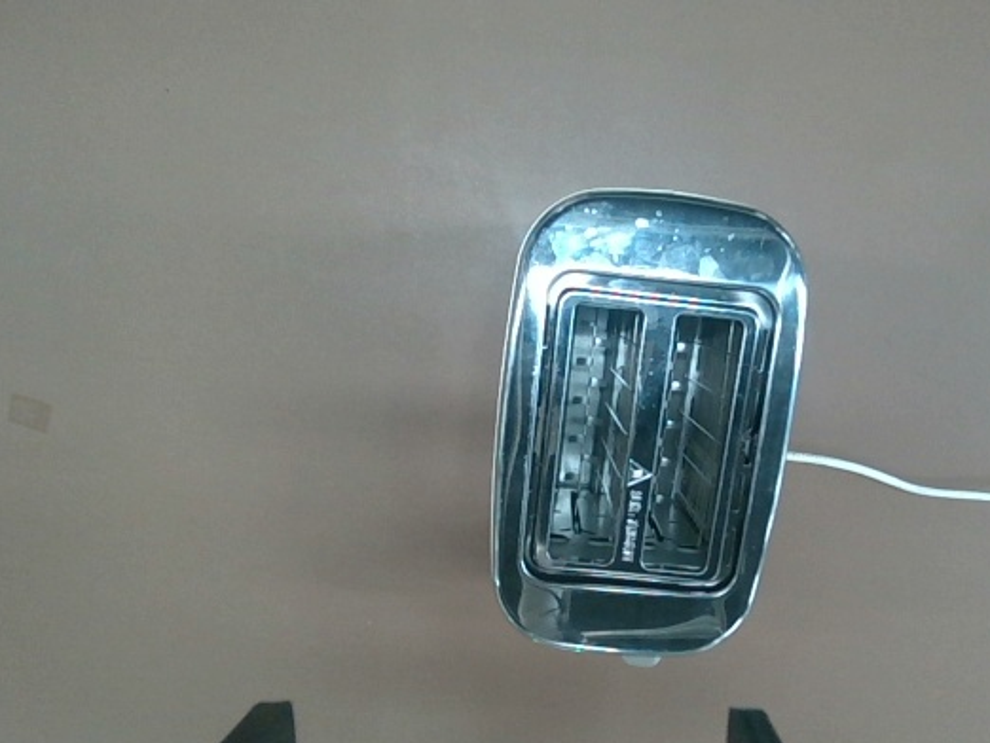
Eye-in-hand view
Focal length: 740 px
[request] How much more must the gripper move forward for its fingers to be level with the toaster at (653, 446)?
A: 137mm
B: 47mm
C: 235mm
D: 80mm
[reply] C
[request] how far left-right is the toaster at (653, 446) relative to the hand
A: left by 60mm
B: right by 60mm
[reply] B
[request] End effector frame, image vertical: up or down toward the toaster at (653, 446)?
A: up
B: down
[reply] A
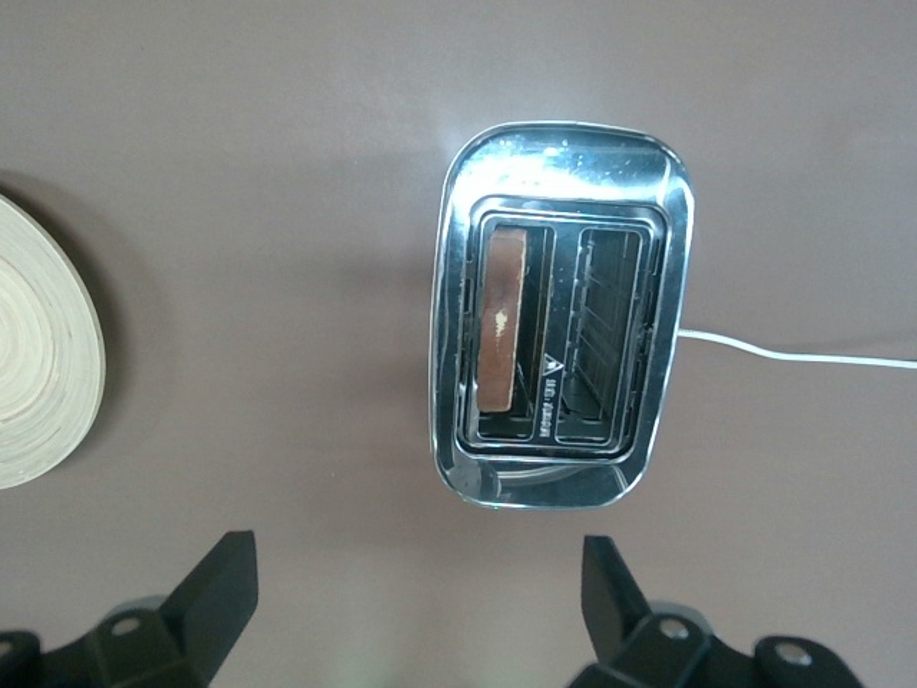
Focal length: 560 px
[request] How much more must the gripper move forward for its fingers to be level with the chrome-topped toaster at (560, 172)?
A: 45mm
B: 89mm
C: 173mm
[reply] C
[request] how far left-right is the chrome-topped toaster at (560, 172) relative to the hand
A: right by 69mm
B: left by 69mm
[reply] A
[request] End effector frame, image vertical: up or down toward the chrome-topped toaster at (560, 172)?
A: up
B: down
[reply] A
